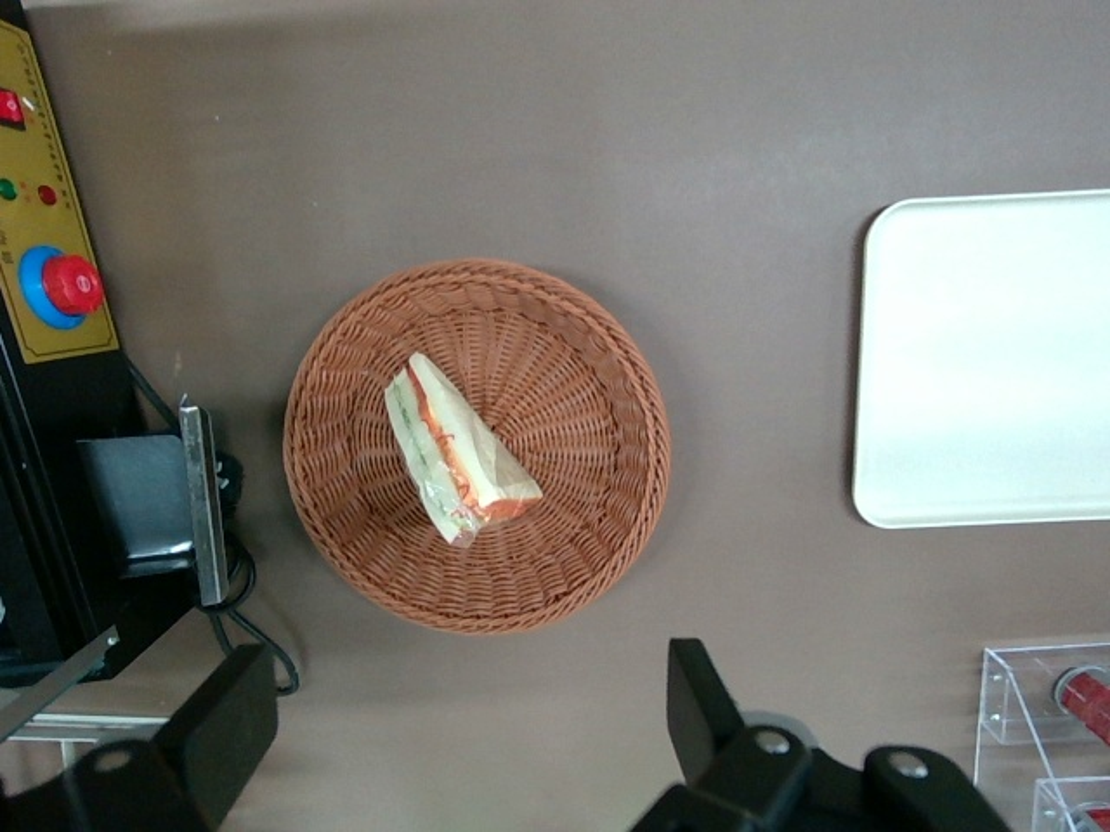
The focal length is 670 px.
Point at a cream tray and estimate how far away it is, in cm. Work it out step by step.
Pixel: (982, 354)
Edges: (980, 196), (980, 524)
Span in pixels = 524 - 196 = 328 px
Actual span: about 26.7 cm
Depth = focal length * actual span / span in pixels = 670 * 26.7 / 328 = 54.5 cm
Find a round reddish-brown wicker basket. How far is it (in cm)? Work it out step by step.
Pixel: (588, 501)
Edges: (370, 287), (583, 606)
Span in pixels = sqrt((583 - 370)^2 + (606 - 287)^2) = 384 px
Actual span: about 29.3 cm
Depth = focal length * actual span / span in pixels = 670 * 29.3 / 384 = 51.1 cm
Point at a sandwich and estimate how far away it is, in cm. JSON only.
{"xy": [455, 448], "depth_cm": 46.5}
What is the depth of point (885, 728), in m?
0.615
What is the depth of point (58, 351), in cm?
47.3
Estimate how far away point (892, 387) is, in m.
0.542
